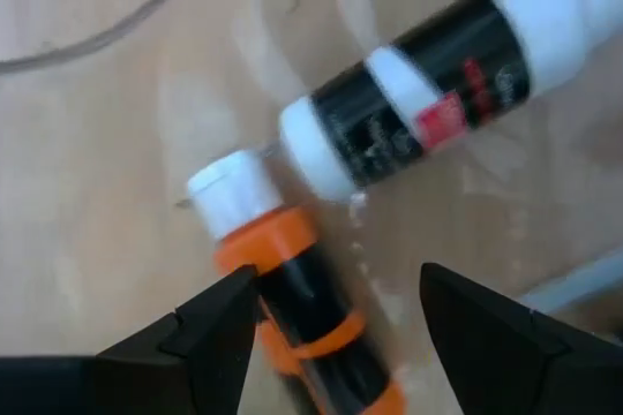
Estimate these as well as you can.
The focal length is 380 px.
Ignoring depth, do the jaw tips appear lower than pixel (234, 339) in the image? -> no
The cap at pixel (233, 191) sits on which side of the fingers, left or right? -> left
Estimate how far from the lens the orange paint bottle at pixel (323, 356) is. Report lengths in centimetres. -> 11.4
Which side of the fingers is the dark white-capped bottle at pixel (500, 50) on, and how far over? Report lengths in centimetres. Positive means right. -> +3.8
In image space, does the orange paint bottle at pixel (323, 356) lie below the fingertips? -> yes
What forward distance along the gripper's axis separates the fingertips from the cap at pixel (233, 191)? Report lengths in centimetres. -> 1.4
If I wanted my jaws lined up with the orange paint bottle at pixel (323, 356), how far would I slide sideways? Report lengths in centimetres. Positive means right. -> -0.3
